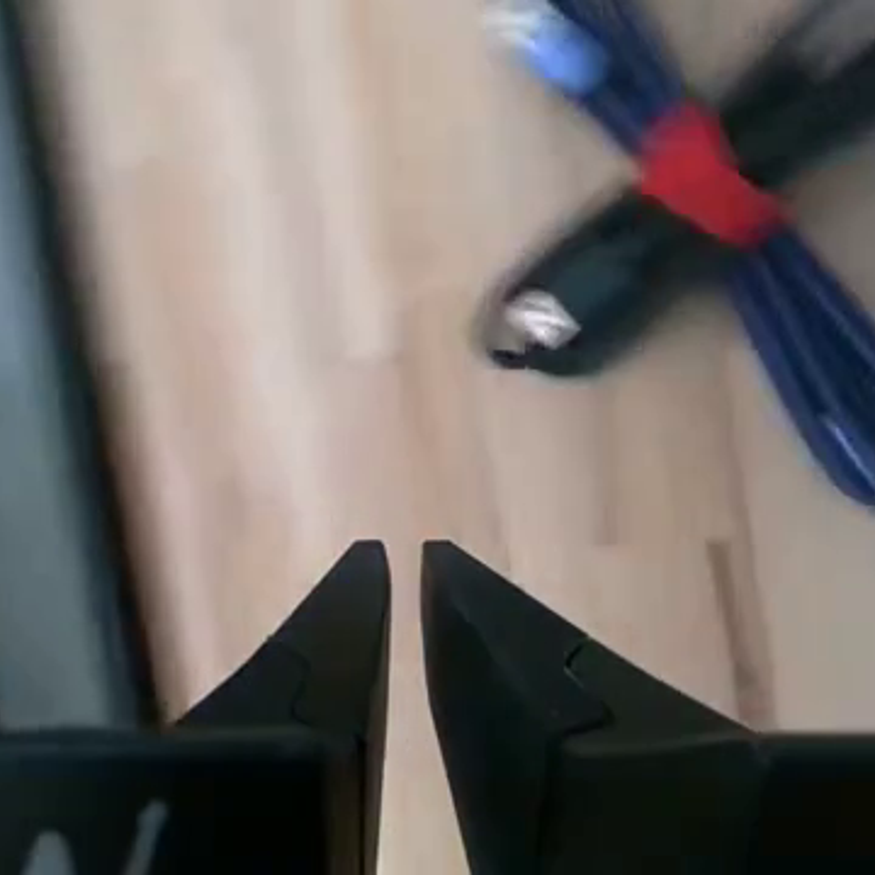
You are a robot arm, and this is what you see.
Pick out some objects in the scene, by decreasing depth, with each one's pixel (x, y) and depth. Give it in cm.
blue object: [555, 47]; 20.6 cm
red cable tie: [689, 161]; 16.7 cm

